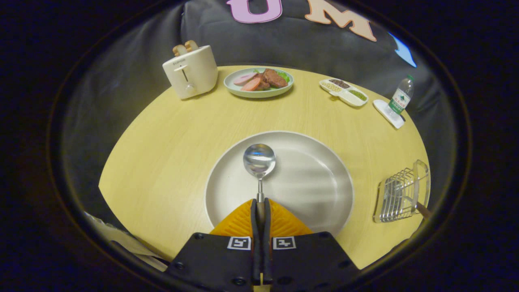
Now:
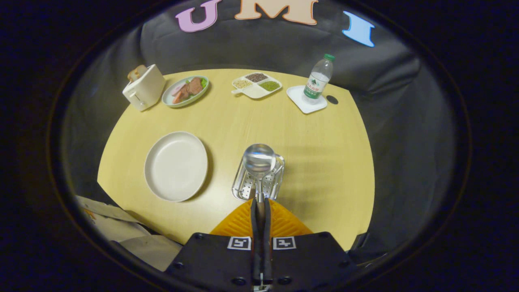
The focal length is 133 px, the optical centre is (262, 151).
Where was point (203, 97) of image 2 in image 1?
[290, 93]
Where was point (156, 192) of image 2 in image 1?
hidden
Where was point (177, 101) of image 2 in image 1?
[253, 90]
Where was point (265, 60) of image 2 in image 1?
[334, 68]
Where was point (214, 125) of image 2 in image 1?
[327, 130]
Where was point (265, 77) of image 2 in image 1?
[347, 85]
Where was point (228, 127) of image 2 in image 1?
[345, 134]
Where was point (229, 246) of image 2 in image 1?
on the gripper
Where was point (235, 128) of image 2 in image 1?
[353, 137]
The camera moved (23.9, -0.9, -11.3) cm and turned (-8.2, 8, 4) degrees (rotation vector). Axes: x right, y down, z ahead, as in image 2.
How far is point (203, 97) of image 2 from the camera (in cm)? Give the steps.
Match in image 1: (290, 93)
Lens distortion: too large to triangulate
Depth by eye ≈ 43.1 cm
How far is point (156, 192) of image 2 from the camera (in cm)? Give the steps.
Match in image 1: hidden, so can't triangulate
Depth by eye ≈ 25.4 cm
